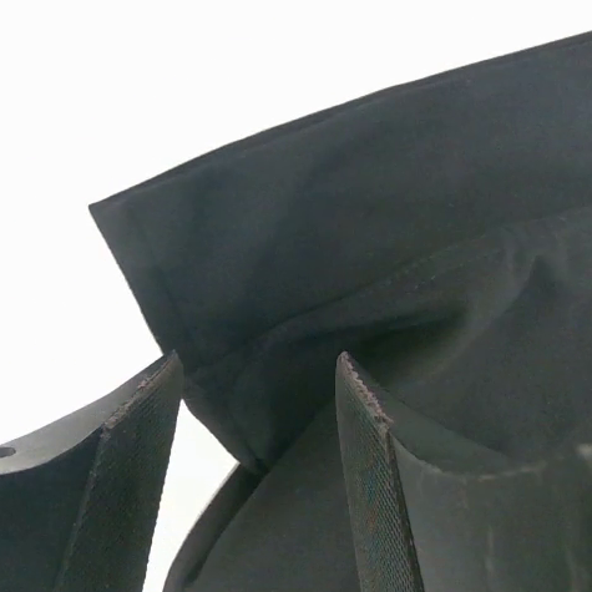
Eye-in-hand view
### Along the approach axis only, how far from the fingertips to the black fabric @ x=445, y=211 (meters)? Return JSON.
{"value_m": 0.065}

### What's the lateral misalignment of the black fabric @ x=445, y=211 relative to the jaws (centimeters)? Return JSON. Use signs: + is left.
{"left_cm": -7.1}

